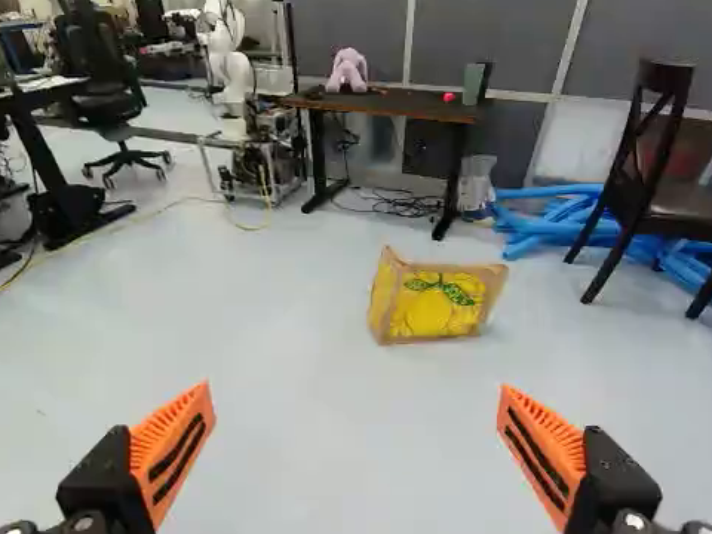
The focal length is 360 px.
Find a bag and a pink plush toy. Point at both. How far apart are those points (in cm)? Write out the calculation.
Bag: at (435, 300), depth ≈ 134.2 cm
Pink plush toy: at (349, 70), depth ≈ 190.4 cm
Gap in the image plane ≈ 131.5 cm
Depth gap = 190.4 − 134.2 = 56.2 cm
Total distance = √(gap in the image plane² + depth gap²) = √(131.5² + 56.2²) = 143.0 cm
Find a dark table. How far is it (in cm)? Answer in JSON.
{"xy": [387, 103], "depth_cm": 178.7}
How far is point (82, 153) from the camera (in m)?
3.154
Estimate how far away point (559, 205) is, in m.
2.095
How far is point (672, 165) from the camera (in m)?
1.858
